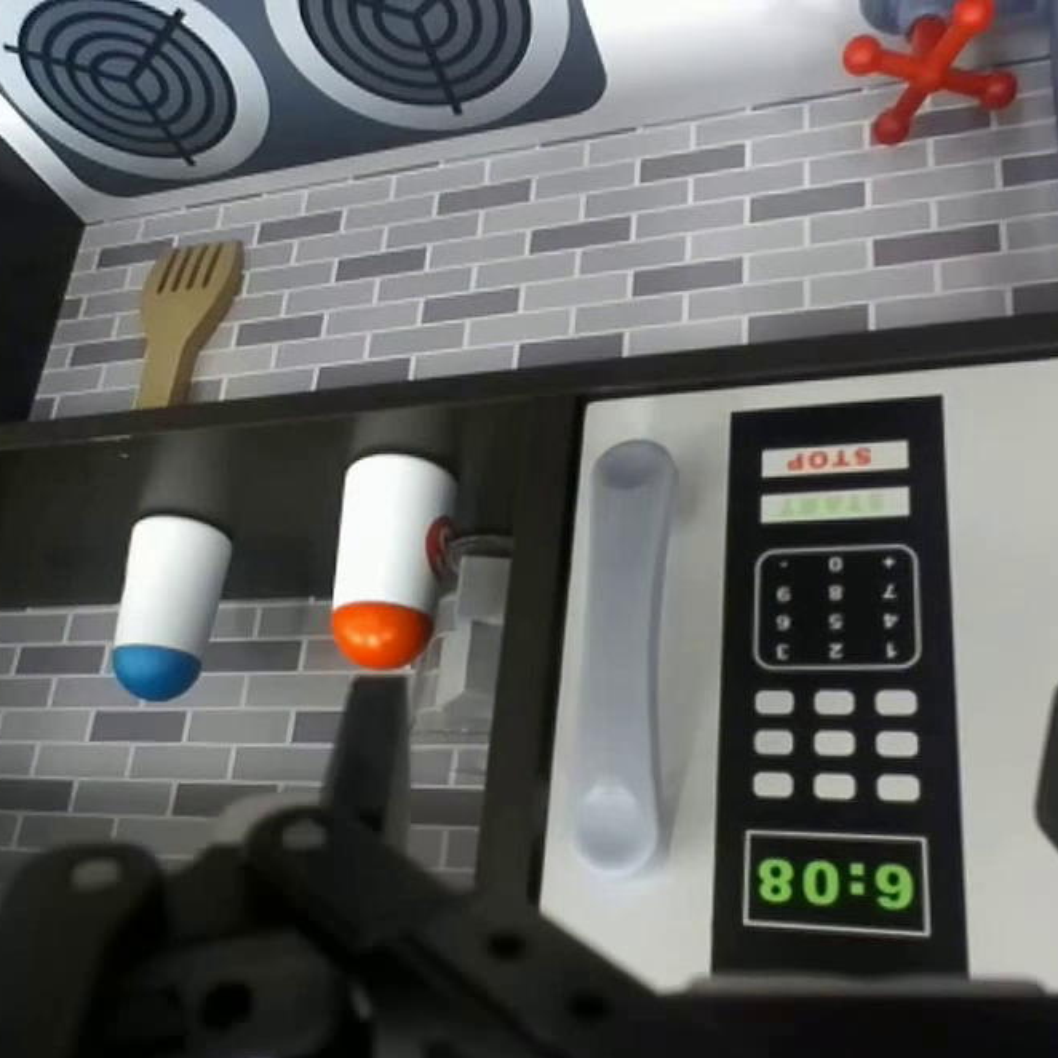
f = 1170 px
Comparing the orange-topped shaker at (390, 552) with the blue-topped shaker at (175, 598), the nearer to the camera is the orange-topped shaker.
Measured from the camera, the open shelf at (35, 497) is 15 inches away.
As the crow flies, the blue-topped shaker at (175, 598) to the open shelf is 2 inches.
